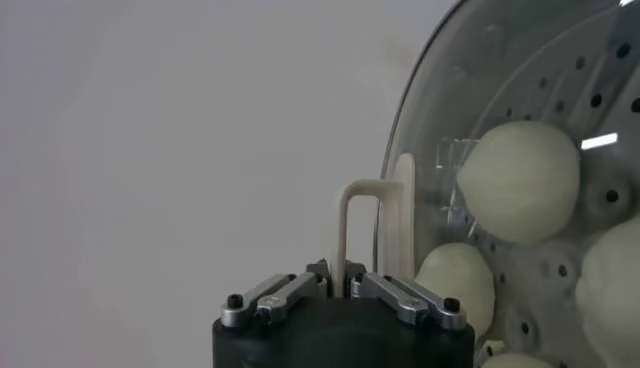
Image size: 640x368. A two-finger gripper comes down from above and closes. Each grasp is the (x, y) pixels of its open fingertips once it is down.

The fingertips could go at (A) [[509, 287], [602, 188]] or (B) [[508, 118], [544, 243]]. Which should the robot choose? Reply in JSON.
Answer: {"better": "B", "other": "misses"}

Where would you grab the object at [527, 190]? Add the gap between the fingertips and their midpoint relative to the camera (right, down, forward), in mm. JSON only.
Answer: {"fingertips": [[513, 113], [524, 253]], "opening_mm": 90, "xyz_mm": [125, -3, 207]}

